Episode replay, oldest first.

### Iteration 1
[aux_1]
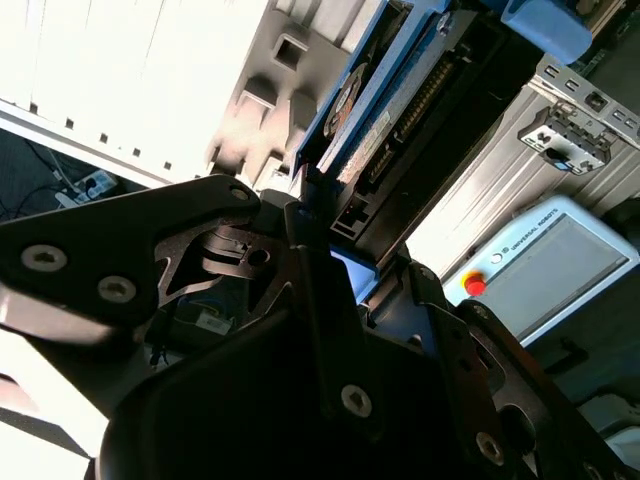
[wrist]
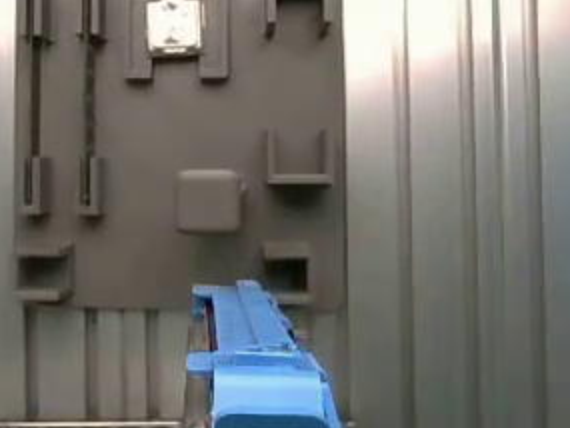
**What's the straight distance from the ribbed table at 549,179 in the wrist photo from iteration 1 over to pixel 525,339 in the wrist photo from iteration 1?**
3.9 inches

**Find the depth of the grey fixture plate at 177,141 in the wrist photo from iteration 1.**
19.4 inches


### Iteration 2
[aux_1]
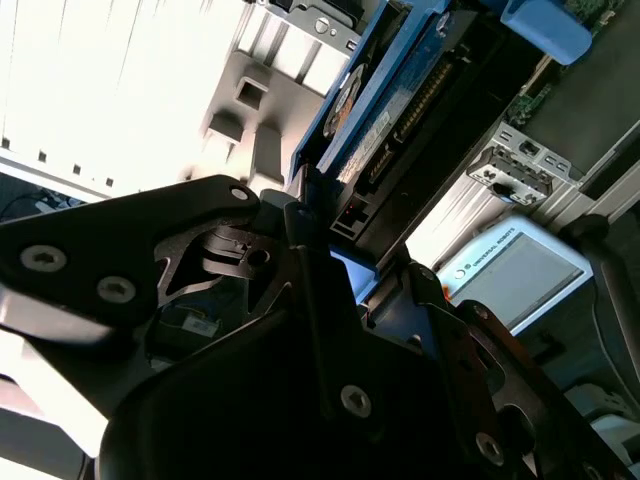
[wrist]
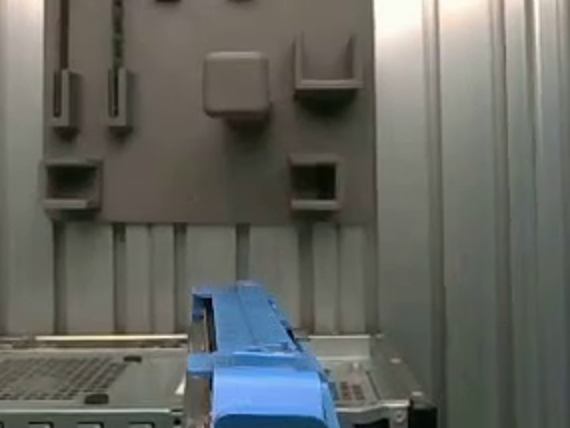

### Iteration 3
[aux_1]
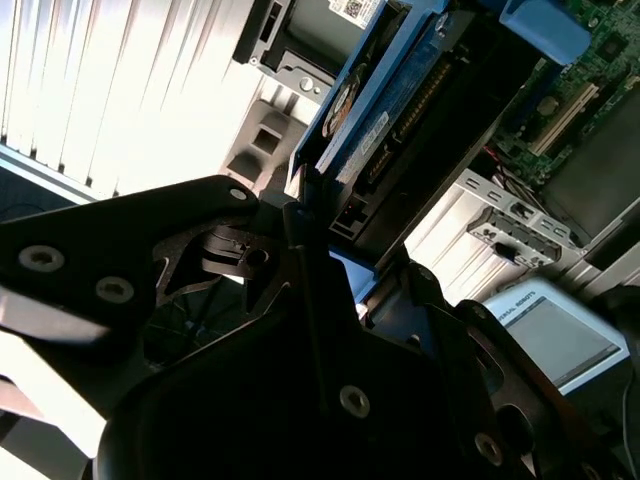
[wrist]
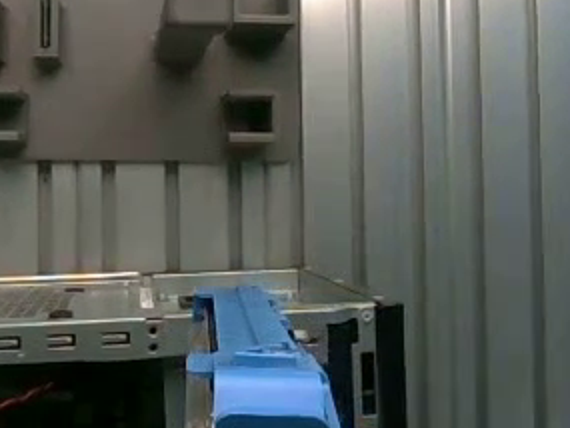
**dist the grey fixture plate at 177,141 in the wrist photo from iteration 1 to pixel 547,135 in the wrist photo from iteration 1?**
9.0 inches

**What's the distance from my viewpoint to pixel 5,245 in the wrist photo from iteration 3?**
18.7 inches

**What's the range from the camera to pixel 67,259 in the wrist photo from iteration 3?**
19.0 inches

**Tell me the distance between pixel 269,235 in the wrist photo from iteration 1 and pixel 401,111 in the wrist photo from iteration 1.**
4.5 inches

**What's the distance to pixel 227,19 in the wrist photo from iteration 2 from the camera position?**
19.3 inches

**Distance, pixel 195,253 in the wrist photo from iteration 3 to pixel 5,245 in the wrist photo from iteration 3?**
4.6 inches

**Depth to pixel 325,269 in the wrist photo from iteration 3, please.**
20.2 inches

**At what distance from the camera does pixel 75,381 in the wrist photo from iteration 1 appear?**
19.8 inches

